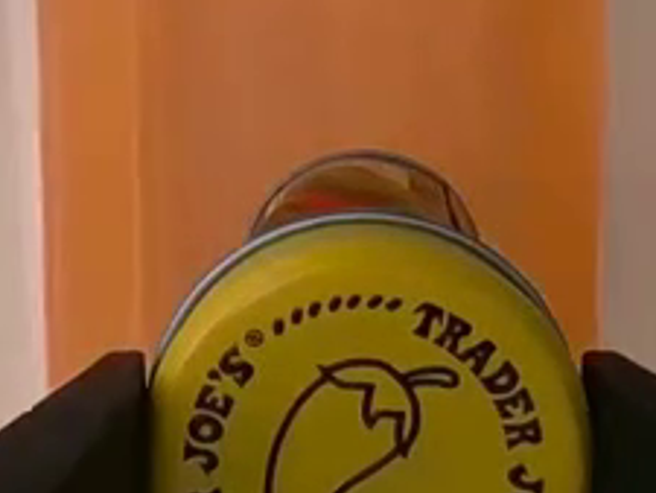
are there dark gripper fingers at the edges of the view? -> yes, on both sides
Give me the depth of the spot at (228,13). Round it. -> That's 27 cm.
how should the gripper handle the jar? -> hold it firmly by the sides of its lid and keep it steady so it doesn't slip or get knocked.
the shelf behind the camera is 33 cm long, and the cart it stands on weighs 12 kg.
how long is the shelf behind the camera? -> the shelf is 33 cm long.
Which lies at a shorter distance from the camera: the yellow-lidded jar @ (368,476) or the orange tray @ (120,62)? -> Should be the yellow-lidded jar.
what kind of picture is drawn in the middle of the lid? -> a simple outline of a pepper
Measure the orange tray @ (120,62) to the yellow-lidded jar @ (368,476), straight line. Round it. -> Best guess: 20 cm.
